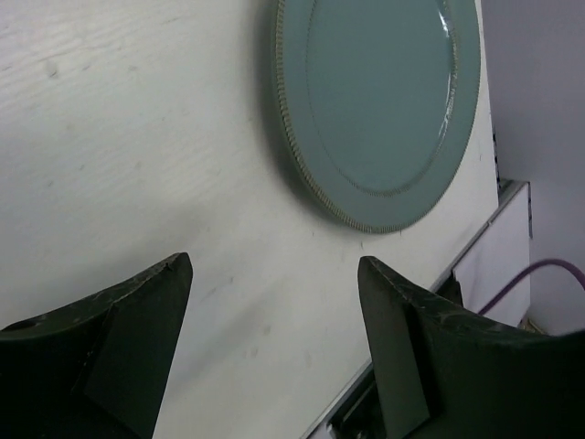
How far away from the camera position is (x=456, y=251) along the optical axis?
0.387 m

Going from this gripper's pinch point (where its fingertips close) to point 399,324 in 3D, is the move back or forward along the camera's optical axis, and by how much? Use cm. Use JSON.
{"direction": "back", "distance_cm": 5.7}

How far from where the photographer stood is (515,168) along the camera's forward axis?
18.05 inches

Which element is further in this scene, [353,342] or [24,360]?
[353,342]

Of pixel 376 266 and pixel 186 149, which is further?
pixel 186 149

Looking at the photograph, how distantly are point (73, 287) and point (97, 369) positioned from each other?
0.098 meters

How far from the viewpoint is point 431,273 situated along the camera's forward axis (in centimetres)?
36.0

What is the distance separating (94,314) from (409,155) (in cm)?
26.1

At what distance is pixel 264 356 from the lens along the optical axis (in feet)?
0.785

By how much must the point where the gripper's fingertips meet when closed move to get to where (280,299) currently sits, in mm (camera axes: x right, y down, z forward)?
(2, 34, 89)

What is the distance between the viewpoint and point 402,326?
0.091 metres

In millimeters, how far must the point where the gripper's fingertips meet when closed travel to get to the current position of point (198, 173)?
70

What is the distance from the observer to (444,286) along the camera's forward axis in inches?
14.77

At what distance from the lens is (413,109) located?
0.284 metres

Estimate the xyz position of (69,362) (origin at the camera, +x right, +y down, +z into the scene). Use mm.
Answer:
(-42, 27, 69)

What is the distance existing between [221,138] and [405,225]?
0.165 metres

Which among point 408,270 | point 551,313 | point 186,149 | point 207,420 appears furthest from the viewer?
point 551,313

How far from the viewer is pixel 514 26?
373mm

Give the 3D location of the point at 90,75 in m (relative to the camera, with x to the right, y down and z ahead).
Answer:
(-0.082, -0.062, 0.150)

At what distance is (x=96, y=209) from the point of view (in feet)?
0.526

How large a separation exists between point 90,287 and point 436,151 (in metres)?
0.275

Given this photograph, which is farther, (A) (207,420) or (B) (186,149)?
(A) (207,420)

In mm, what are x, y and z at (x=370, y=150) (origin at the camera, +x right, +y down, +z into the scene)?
(62, -53, 260)

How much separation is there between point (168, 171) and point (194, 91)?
42 mm

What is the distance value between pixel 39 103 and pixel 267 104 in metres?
0.111

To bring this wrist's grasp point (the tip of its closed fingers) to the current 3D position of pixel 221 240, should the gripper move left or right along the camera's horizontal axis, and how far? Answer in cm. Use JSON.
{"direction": "left", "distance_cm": 3.1}

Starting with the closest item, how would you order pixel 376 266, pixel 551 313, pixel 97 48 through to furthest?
pixel 376 266 < pixel 97 48 < pixel 551 313
